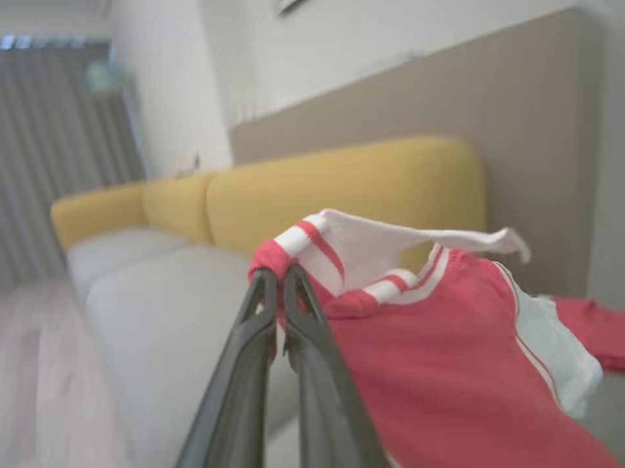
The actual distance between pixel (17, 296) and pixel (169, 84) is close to 6 feet.
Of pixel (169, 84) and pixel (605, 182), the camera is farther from pixel (169, 84).
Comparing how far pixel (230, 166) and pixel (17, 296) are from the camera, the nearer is pixel (230, 166).
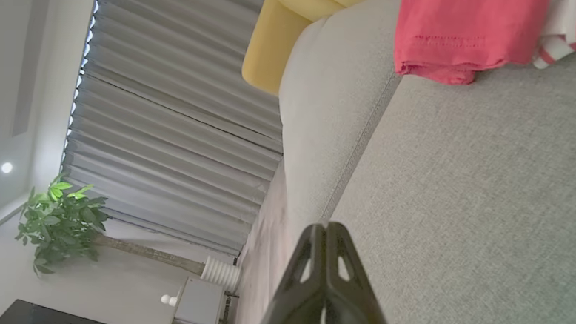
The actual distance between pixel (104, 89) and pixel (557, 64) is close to 13 feet.
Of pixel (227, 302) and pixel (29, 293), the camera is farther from pixel (227, 302).
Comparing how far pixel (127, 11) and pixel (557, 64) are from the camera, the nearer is pixel (557, 64).
